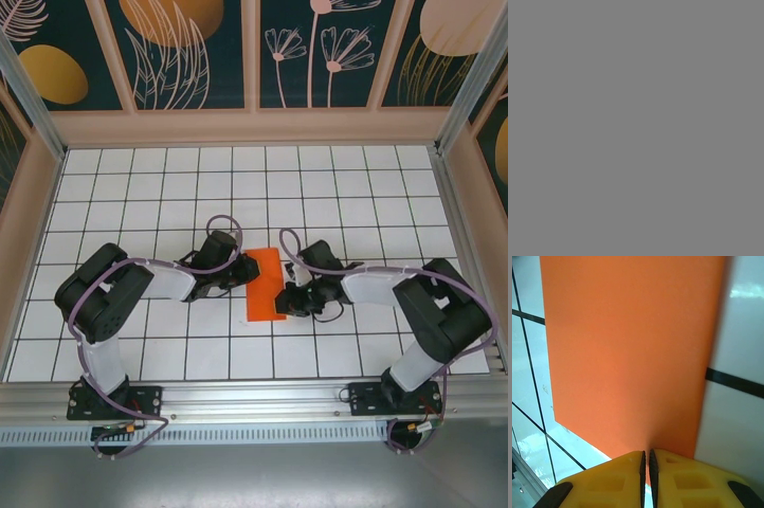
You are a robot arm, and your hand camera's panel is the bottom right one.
Depth comparison between the spot at [569, 422] and the spot at [574, 486]: which is farther?
the spot at [569, 422]
Depth comparison between the spot at [528, 409] and the spot at [732, 475]: which is farther?
the spot at [528, 409]
Depth comparison between the spot at [531, 373] and the paper @ [630, 350]: which is farther?
the spot at [531, 373]
Let me know the depth of the spot at [667, 308]. Give it in millimetres. Roughly is fine.
roughly 63mm
So how far away from us is the spot at [692, 434] in this picture? Give it in millimetres. Roughly is fine.
roughly 73mm
